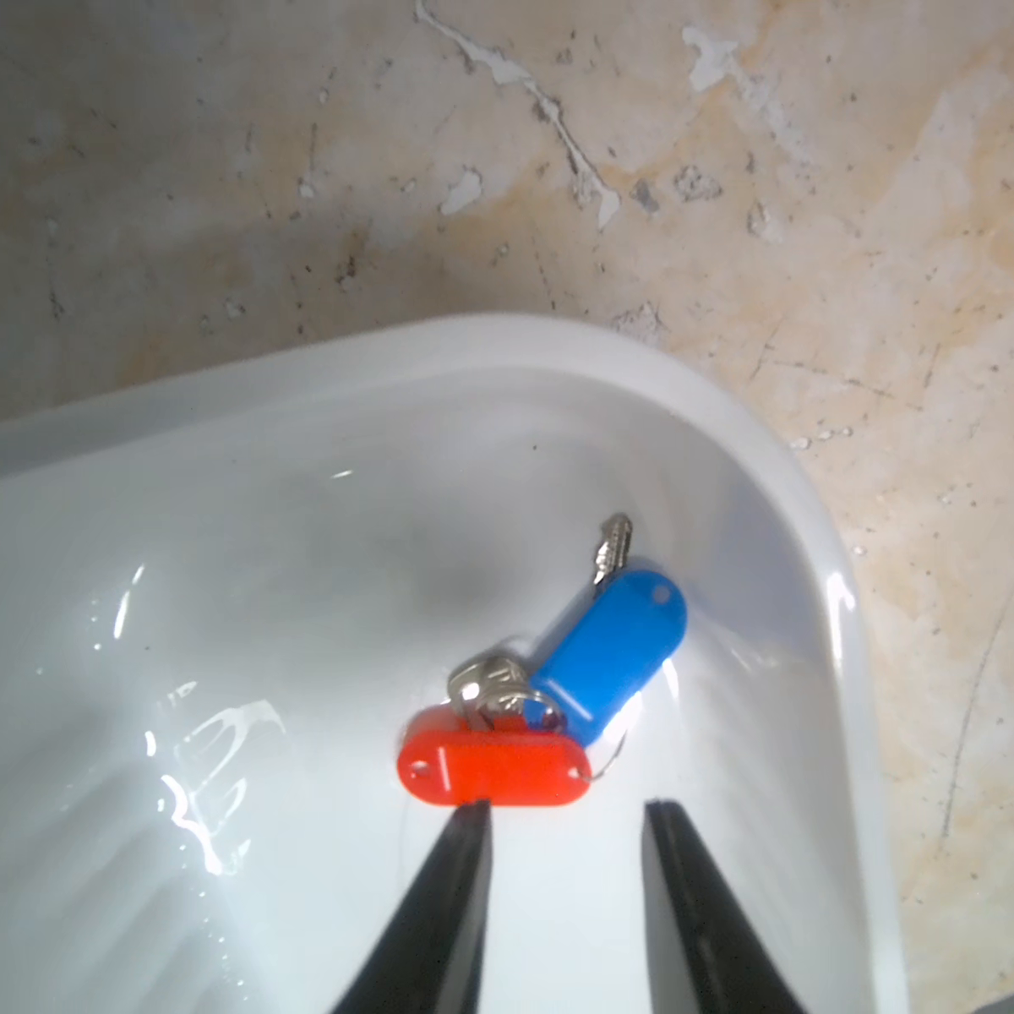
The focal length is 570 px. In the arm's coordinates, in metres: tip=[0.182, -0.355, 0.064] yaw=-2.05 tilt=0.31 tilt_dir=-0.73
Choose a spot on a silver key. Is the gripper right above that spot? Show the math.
Silver key: at (616, 530)
Going straight down, the gripper lands at: (572, 706)
Error right in the image: about 0.012 m
Error up in the image: about 0.038 m
Image right, in the arm's axes = (cos(yaw), sin(yaw)) = (cos(-2.05), sin(-2.05)) = (-0.461, -0.887)
Image up, in the arm's axes = (-sin(yaw), cos(yaw)) = (0.887, -0.461)
Move = error right * image right + error up * image up = 0.012 * (-0.461, -0.887) + 0.038 * (0.887, -0.461) = (0.028, -0.028) m
Target = tip + move = (0.182, -0.355) + (0.028, -0.028) = (0.210, -0.383) m
Length of the move = sqrt(0.028^2 + (-0.028)^2) = 0.040 m
Lined up (within 0.02 m)? 0.040 >= 0.02, so no
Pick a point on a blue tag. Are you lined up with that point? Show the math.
Blue tag: at (628, 631)
Going straight down, the gripper lands at: (572, 706)
Error right in the image: about 0.014 m
Error up in the image: about 0.016 m
Image right, in the arm's axes = (cos(yaw), sin(yaw)) = (cos(-2.05), sin(-2.05)) = (-0.461, -0.887)
Image up, in the arm's axes = (-sin(yaw), cos(yaw)) = (0.887, -0.461)
Move = error right * image right + error up * image up = 0.014 * (-0.461, -0.887) + 0.016 * (0.887, -0.461) = (0.008, -0.020) m
Target = tip + move = (0.182, -0.355) + (0.008, -0.020) = (0.190, -0.375) m
Length of the move = sqrt(0.008^2 + (-0.020)^2) = 0.022 m
Lined up (within 0.02 m)? 0.022 >= 0.02, so no
